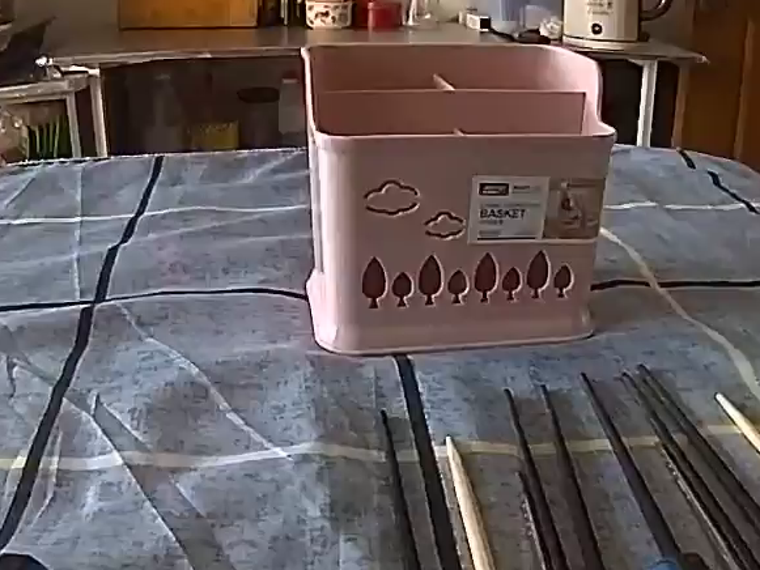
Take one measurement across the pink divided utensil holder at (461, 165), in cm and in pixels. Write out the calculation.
Physical span ~ 14.2 cm
Edge pixels: (312, 199), (602, 196)
Apparent span = sqrt((602 - 312)**2 + (199 - 196)**2) = 290 px
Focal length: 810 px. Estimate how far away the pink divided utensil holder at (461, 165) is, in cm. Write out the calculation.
Depth = focal length * physical span / apparent span = 810 * 14.2 / 290 = 39.7 cm
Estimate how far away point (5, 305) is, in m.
0.439
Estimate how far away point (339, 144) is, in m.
0.354
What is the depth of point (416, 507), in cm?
29.4
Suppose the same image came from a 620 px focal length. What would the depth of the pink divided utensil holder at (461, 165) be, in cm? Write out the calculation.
Depth = focal length * physical span / apparent span = 620 * 14.2 / 290 = 30.4 cm
